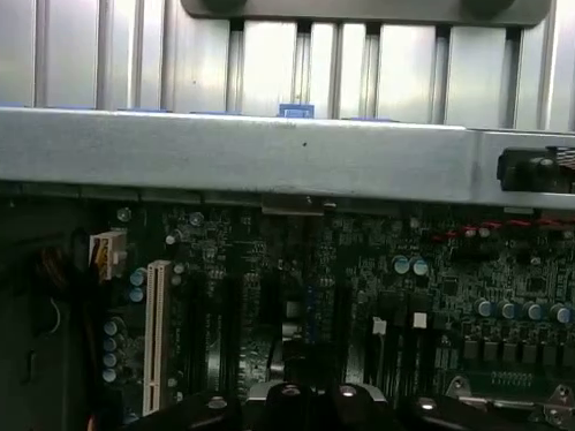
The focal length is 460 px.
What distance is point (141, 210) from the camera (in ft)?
0.841

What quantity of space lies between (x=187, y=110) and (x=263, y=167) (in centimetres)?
18.8

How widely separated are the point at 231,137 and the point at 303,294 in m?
0.165

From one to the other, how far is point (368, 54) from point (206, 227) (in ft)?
0.453

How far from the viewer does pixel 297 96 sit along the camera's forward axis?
270mm

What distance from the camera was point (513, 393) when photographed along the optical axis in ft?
0.817

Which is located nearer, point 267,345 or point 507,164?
point 507,164

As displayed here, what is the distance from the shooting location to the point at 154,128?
0.333 ft

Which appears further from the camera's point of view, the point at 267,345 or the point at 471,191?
the point at 267,345

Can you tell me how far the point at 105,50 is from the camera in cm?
27.4

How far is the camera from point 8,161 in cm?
10.4

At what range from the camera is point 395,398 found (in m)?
0.252

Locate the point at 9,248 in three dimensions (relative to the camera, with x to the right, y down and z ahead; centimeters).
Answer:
(-11.5, 1.4, 18.5)

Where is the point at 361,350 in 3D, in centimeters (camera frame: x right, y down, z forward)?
(4.1, 7.5, 25.2)

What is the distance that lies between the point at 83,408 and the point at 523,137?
0.851 ft

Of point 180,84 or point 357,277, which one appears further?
point 180,84

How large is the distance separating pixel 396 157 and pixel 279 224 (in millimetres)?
157

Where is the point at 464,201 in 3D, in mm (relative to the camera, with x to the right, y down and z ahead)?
(39, -3, 99)

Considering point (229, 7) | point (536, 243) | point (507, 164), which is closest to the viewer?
point (507, 164)

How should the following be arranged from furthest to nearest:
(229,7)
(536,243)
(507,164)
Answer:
(229,7)
(536,243)
(507,164)

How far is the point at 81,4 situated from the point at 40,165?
21.9 cm

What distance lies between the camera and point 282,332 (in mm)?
254

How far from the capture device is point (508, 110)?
0.860ft
